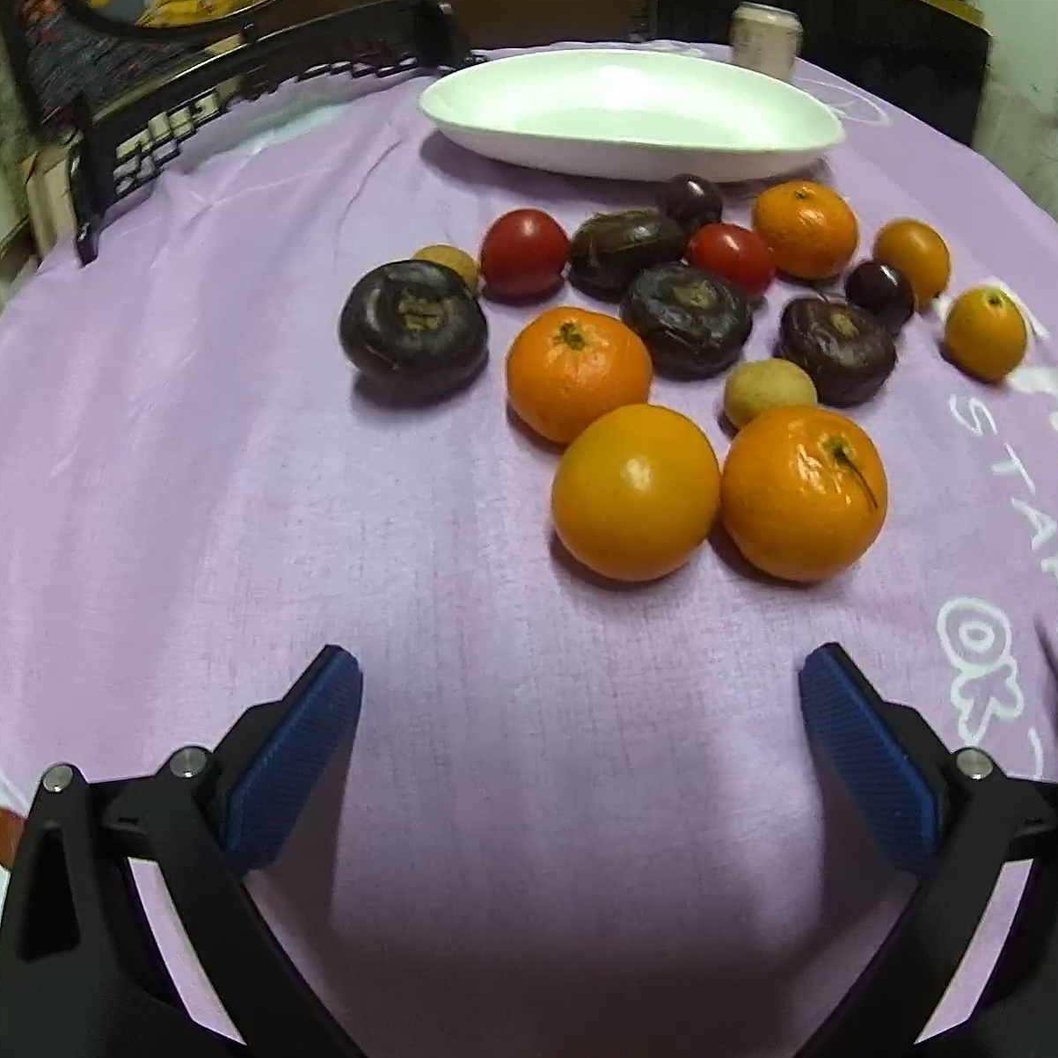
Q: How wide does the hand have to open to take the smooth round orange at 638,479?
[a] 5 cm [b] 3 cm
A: b
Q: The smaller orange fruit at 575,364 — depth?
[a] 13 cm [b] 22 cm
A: a
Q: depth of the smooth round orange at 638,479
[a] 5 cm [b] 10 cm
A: b
